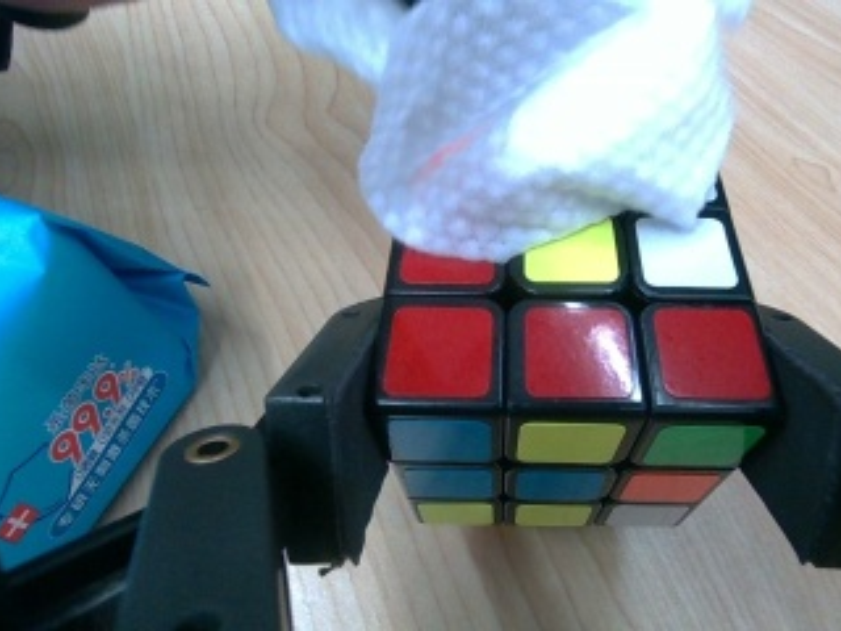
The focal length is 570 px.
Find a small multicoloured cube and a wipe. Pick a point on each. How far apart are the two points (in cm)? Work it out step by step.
Small multicoloured cube: pixel (576, 395), depth ~ 6.8 cm
Wipe: pixel (69, 308), depth ~ 11.3 cm
Gap in the image plane ~ 9.6 cm
Depth gap = 11.3 - 6.8 = 4.5 cm
Straight-line distance = sqrt(gap in the image plane**2 + depth gap**2) = sqrt(9.6**2 + 4.5**2) = 10.6 cm
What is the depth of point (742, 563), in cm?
13.9
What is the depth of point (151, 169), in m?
0.212
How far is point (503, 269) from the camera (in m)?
0.082
